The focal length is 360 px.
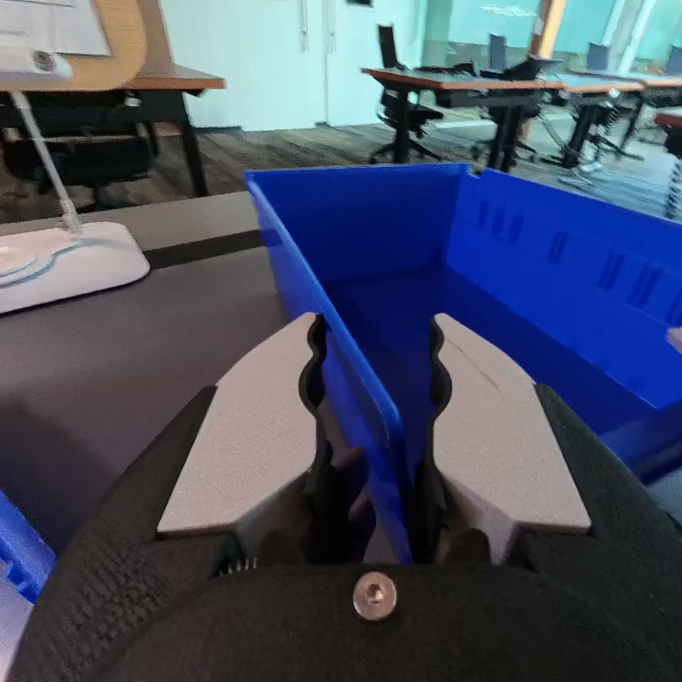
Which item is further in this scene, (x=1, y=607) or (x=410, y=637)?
(x=1, y=607)

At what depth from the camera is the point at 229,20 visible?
3.758 m

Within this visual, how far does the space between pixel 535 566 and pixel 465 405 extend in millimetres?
36

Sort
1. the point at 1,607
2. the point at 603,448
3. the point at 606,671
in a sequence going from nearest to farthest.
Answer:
the point at 606,671, the point at 603,448, the point at 1,607

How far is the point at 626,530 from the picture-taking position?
2.18 inches

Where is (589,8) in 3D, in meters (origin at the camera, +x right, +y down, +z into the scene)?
(3.149, -4.173, 4.331)

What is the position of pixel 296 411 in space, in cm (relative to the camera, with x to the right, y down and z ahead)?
(-1.0, 1.7, 8.6)

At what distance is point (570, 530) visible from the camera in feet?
0.186

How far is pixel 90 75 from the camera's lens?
310 mm

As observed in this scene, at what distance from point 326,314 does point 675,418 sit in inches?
5.94

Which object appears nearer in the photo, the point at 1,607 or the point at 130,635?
the point at 130,635

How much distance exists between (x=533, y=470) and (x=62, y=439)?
0.251 meters

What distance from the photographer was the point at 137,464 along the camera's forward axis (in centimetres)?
7.7

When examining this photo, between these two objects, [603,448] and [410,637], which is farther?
[603,448]

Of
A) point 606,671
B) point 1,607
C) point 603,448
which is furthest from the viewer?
point 1,607

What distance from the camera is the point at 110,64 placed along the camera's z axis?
12.36 inches

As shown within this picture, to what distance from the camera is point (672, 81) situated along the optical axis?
3.127 m

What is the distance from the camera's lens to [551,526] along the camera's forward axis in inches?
2.27

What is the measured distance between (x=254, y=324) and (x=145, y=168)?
174.7cm

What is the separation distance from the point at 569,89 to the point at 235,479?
3262 mm

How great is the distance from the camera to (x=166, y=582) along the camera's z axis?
5.7 cm

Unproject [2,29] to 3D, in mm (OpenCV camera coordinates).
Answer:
(-227, -211, 278)

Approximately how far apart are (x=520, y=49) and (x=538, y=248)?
570.2 centimetres
